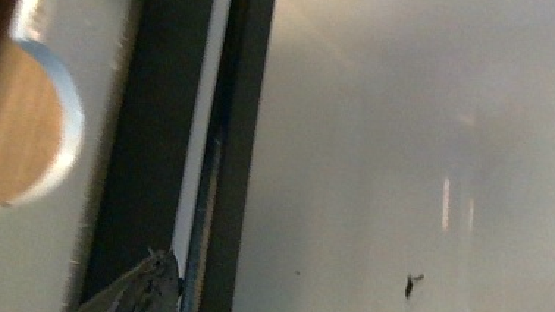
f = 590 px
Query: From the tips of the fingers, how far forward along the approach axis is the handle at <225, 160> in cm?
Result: 5.7 centimetres
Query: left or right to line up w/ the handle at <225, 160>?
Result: left
